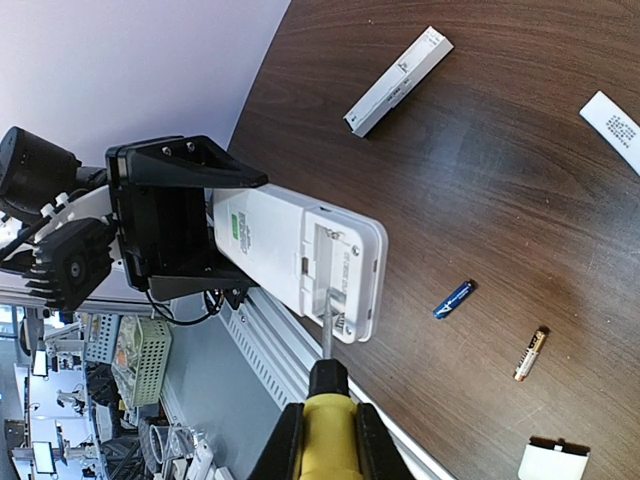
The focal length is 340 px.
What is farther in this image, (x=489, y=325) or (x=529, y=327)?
(x=489, y=325)

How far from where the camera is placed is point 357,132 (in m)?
0.37

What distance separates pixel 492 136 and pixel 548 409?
0.24m

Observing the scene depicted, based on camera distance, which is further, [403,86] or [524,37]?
[403,86]

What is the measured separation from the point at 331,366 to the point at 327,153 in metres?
0.36

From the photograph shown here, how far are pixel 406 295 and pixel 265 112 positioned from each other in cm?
41.5

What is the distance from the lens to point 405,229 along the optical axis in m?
0.33

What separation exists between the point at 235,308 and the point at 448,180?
393mm

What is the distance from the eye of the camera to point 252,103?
612mm

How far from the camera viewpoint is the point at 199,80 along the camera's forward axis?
0.59 meters

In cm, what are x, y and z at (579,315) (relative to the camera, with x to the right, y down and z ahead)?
(19.3, 5.9, 20.3)

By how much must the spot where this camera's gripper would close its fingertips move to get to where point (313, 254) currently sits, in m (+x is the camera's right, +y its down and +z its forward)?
(-0.006, -0.047, 0.051)

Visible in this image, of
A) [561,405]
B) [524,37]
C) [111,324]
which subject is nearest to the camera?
[561,405]

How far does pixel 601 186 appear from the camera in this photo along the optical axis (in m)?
0.20

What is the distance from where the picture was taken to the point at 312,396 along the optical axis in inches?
3.64

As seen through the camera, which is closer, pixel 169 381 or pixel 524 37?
pixel 524 37

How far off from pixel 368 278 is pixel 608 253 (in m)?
0.20

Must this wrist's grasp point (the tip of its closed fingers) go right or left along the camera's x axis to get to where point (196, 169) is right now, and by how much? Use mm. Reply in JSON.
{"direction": "left", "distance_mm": 71}

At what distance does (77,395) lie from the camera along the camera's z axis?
2727mm

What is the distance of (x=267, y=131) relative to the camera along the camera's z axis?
554 mm

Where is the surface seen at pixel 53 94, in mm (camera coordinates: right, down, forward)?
(-495, -261, 442)

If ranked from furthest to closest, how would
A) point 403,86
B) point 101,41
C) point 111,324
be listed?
point 111,324, point 101,41, point 403,86

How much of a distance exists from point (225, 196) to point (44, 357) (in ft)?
14.97

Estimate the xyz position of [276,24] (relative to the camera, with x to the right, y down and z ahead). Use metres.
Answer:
(-0.101, -0.443, 0.605)

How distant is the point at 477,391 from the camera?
25.4 centimetres

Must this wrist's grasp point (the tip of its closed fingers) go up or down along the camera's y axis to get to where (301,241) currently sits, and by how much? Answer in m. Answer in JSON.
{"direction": "up", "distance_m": 0.053}

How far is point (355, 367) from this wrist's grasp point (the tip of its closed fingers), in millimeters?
280
